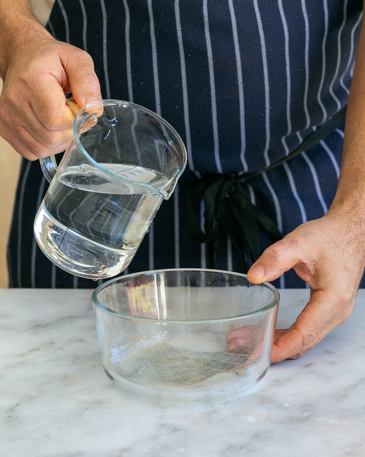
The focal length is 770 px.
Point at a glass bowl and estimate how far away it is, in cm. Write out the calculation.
Pixel: (185, 331)
Opposite edges: (96, 327), (272, 333)
Apparent span = √((272 - 96)² + (333 - 327)²) = 176 px
Physical span ≈ 15.9 cm
Distance from the camera = focal length · physical span / apparent span = 770 · 15.9 / 176 = 69.6 cm
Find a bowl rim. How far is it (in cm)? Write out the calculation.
Pixel: (179, 320)
Opposite edges: (91, 298), (279, 299)
Apparent span = √((279 - 91)² + (299 - 298)²) = 188 px
Physical span ≈ 16.4 cm
Distance from the camera = focal length · physical span / apparent span = 770 · 16.4 / 188 = 67.2 cm
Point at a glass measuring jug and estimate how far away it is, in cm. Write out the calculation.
Pixel: (106, 188)
Opposite edges: (67, 270), (145, 108)
Apparent span = √((145 - 67)² + (270 - 108)²) = 180 px
Physical span ≈ 17.1 cm
Distance from the camera = focal length · physical span / apparent span = 770 · 17.1 / 180 = 73.2 cm
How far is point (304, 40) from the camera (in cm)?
101.1
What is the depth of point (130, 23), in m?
0.996
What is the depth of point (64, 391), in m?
0.687
